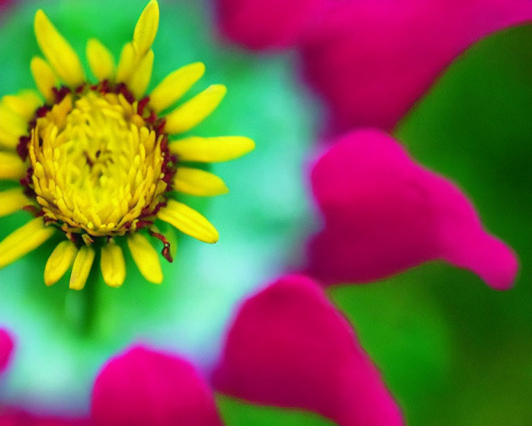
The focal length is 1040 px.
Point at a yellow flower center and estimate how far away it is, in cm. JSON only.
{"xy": [99, 164], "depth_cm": 11.0}
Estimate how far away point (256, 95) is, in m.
0.117
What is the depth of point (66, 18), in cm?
11.8
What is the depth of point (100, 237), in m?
0.111
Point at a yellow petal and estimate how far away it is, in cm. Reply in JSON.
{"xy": [212, 148], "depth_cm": 11.1}
